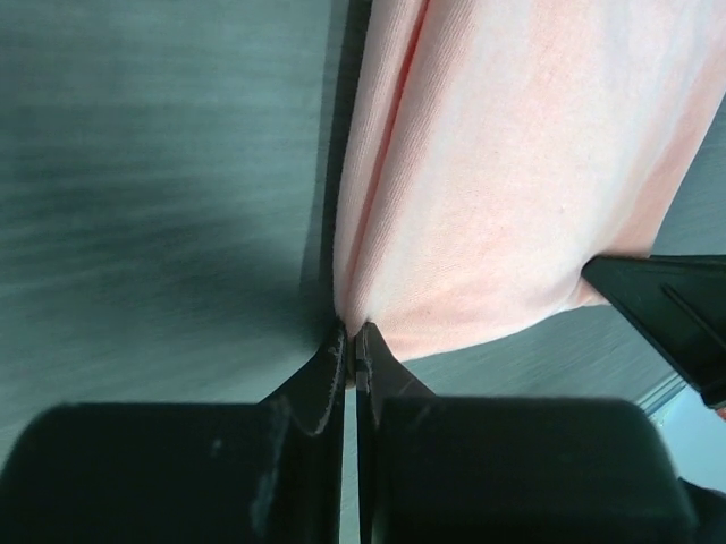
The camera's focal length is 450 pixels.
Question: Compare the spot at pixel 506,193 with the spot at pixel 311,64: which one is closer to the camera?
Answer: The spot at pixel 311,64.

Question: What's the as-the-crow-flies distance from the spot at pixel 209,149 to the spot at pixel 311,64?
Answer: 32 millimetres.

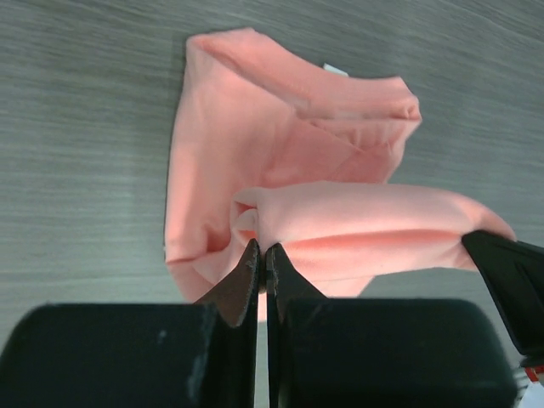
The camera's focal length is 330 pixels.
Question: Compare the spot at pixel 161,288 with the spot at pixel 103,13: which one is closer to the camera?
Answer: The spot at pixel 103,13.

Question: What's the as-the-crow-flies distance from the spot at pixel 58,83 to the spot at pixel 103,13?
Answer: 54 millimetres.

